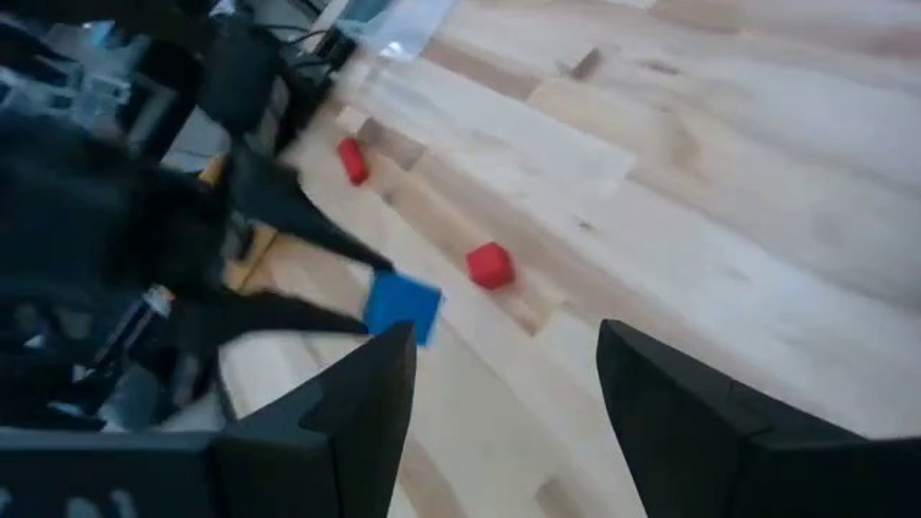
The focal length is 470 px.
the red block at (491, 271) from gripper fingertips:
11.6 inches
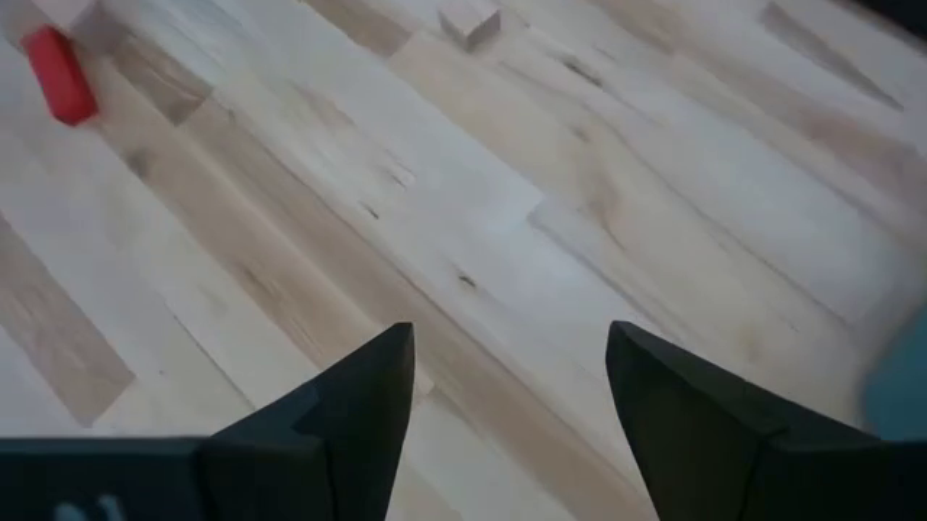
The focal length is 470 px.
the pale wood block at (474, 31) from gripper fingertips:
10.9 inches
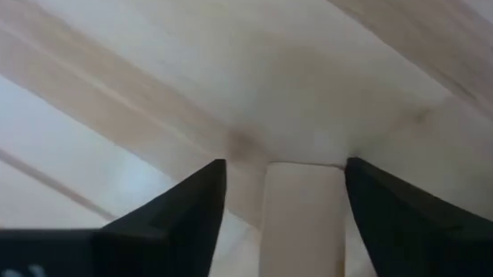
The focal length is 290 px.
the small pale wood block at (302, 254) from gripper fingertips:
1.1 inches
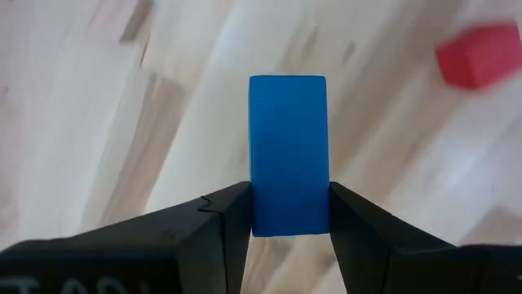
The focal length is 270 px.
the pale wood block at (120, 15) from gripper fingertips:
6.1 inches
